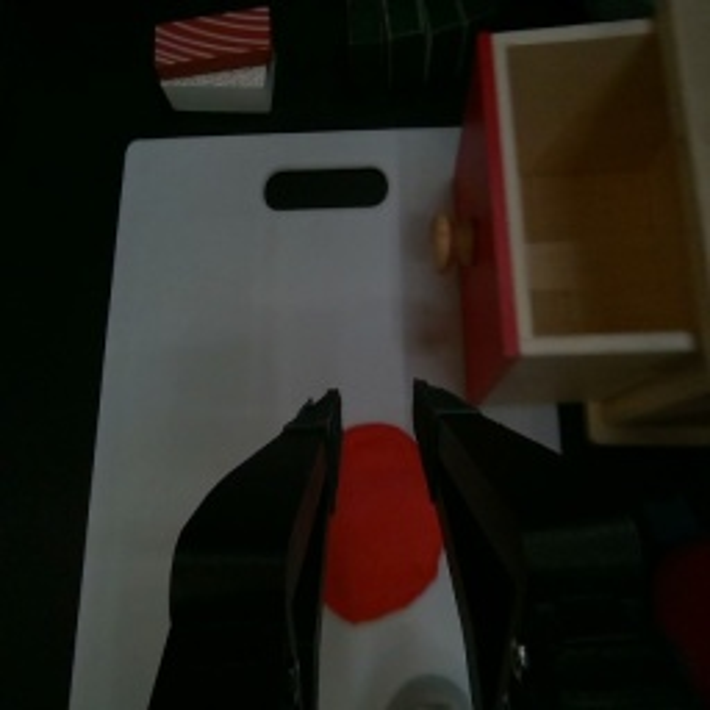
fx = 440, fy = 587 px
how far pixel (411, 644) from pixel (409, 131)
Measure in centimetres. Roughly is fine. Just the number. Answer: 24
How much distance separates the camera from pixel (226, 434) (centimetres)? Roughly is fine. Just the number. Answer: 26
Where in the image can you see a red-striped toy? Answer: (217, 40)
